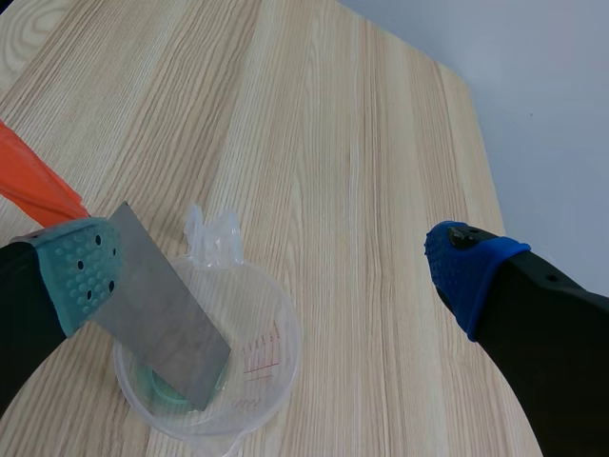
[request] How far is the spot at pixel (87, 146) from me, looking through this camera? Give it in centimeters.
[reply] 29.3
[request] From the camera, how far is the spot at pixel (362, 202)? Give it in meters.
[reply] 0.409
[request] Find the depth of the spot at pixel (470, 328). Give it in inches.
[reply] 3.7
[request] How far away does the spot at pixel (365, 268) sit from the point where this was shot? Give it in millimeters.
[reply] 370
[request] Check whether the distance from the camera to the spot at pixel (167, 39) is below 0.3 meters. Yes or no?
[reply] No.
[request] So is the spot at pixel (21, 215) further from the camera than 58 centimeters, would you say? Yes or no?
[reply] No.
